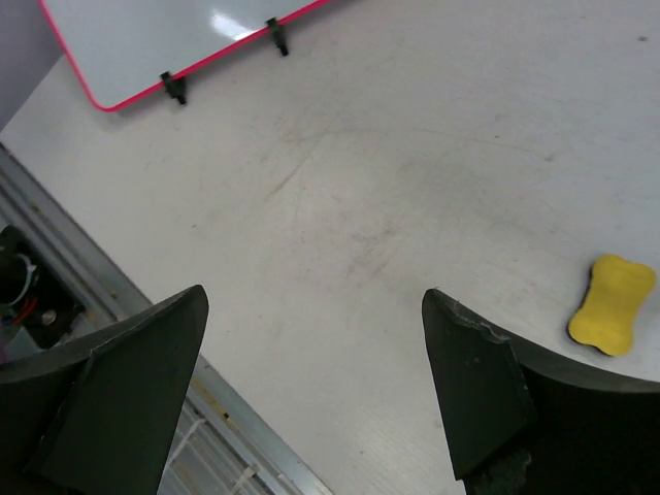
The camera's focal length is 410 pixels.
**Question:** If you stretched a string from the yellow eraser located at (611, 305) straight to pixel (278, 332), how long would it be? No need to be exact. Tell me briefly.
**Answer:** Roughly 28 cm in a straight line.

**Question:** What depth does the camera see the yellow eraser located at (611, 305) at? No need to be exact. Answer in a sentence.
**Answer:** I'd say 29 cm.

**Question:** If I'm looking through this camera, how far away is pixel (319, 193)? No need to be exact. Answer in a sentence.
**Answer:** That's 42 cm.

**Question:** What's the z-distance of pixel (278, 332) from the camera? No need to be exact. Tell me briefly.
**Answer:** Roughly 39 cm.

